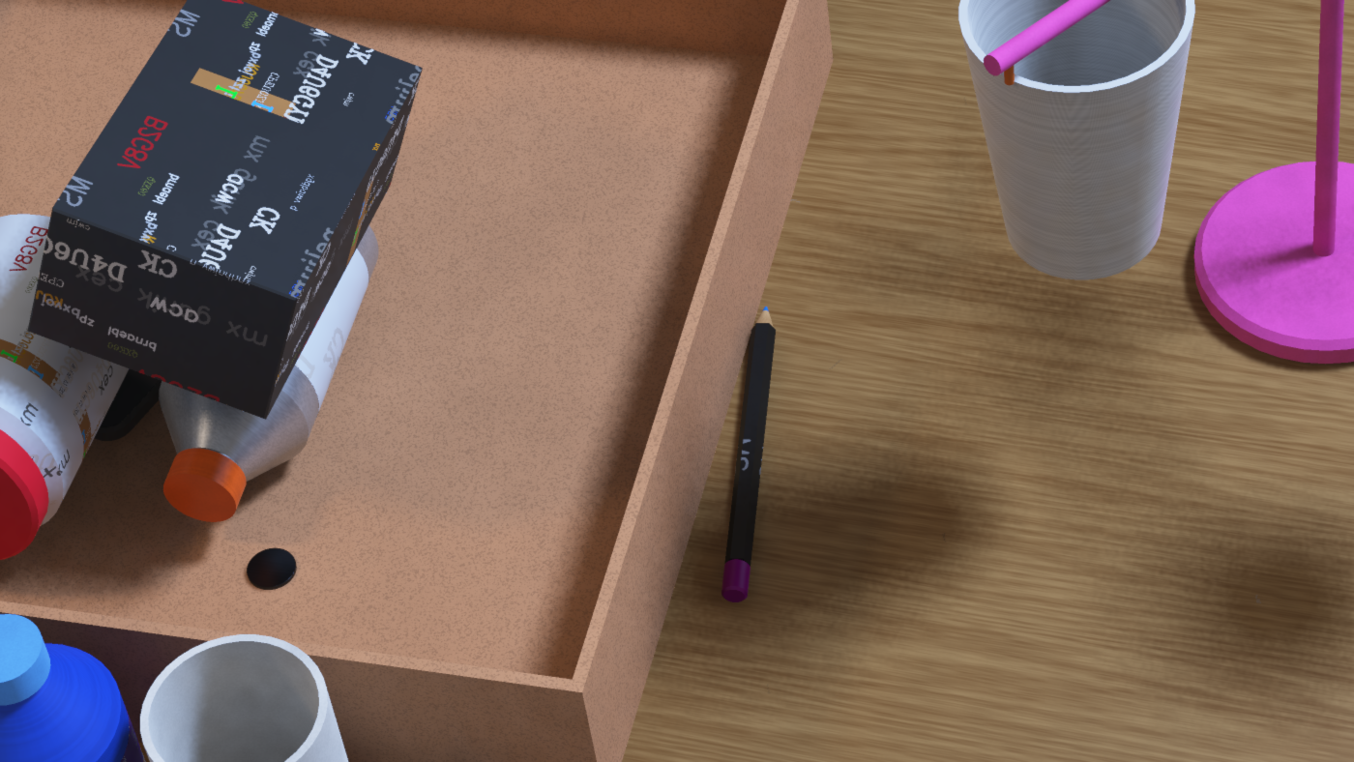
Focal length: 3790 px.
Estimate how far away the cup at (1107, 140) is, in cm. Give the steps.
Physical size ≈ 6.6 cm
Edges: (986, 140), (1174, 140)
Apparent size = 1174 - 986 = 188 px
Distance = focal length · physical size / apparent size = 3790 · 6.6 / 188 = 133.1 cm
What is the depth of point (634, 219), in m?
1.609
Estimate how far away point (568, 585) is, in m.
1.484
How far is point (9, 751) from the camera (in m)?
1.326
